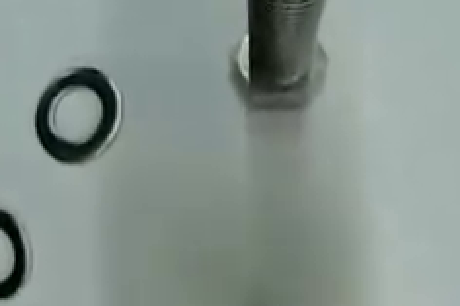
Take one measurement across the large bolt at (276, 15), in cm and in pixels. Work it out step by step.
Actual size ~ 1.7 cm
Opposite edges: (248, 14), (319, 17)
Apparent size = sqrt((319 - 248)**2 + (17 - 14)**2) = 71 px
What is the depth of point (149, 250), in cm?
13.3
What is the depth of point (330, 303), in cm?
13.0
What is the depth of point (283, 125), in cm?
14.0
